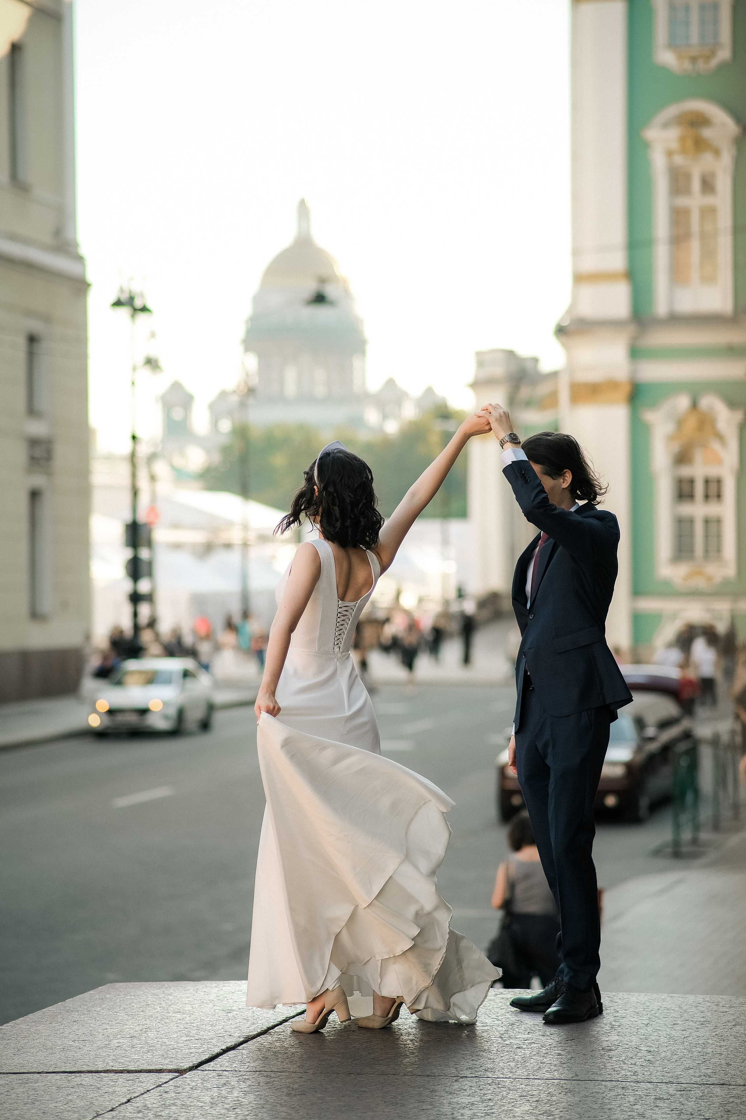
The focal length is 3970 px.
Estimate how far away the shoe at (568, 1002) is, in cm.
1221.0
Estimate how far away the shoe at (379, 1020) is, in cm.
1200.0
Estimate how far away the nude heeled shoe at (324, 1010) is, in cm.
1197.0
